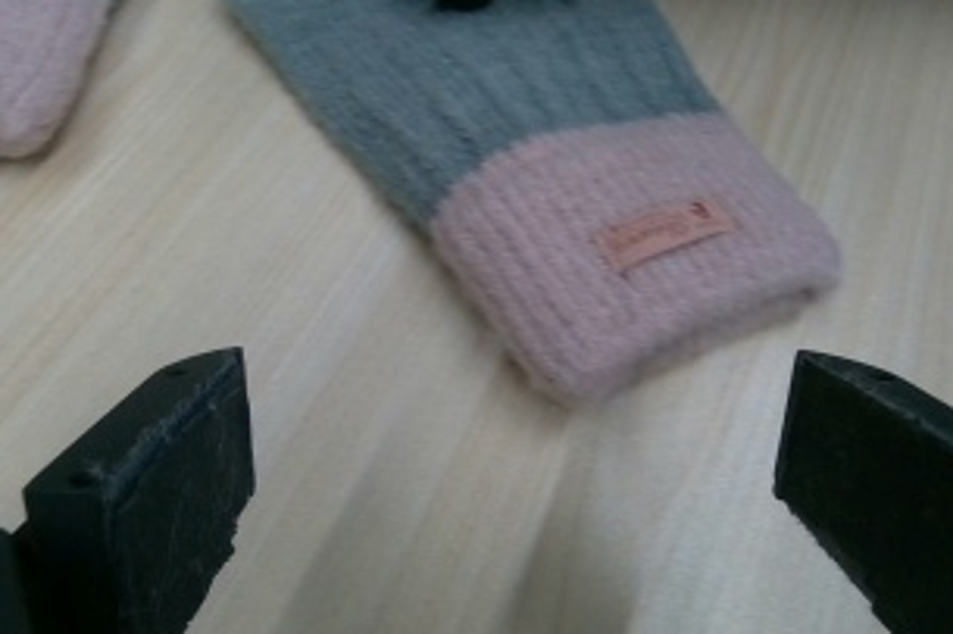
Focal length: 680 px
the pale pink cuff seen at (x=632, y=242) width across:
2 in
